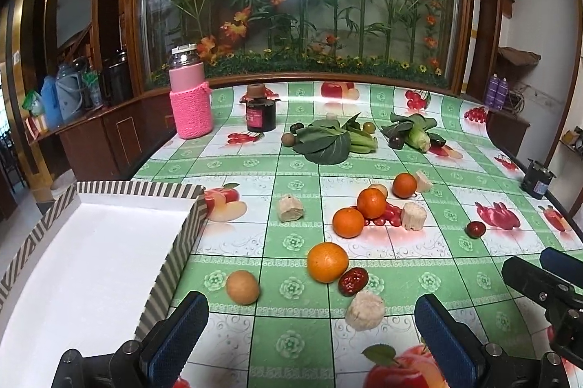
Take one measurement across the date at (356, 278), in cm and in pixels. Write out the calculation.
True size ≈ 2.8 cm
Endpoints: (339, 291), (367, 271)
Apparent size = √((367 - 339)² + (291 - 271)²) = 34 px
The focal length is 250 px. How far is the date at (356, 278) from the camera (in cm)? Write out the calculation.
Depth = focal length × true size / apparent size = 250 × 2.8 / 34 = 20.6 cm
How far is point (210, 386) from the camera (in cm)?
13.7
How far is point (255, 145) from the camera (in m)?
0.40
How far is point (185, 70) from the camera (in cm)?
33.7
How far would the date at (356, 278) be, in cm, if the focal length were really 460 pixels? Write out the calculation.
Depth = focal length × true size / apparent size = 460 × 2.8 / 34 = 37.9 cm
